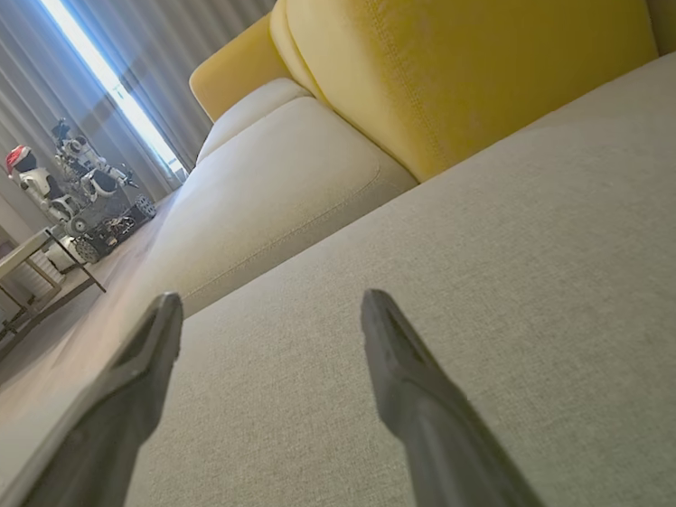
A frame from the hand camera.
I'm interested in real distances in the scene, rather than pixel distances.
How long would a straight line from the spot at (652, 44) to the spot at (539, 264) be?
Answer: Just about 479 millimeters.
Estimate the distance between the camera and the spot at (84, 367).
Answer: About 1605 millimeters from the camera.
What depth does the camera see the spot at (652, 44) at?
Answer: About 594 millimeters.
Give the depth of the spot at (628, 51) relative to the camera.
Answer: Close to 586 millimeters.
